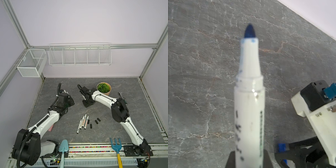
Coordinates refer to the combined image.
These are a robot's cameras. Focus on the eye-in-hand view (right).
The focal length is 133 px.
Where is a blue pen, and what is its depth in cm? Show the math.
Location: (249, 110)
Opposite edges: (234, 113), (264, 113)
Size in pixels = 264 − 234 = 30 px
True size ≈ 1.3 cm
Depth = focal length × true size ÷ size in pixels = 133 × 1.3 ÷ 30 = 5.8 cm
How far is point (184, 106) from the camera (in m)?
0.203
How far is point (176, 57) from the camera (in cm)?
21.9
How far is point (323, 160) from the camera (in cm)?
15.6
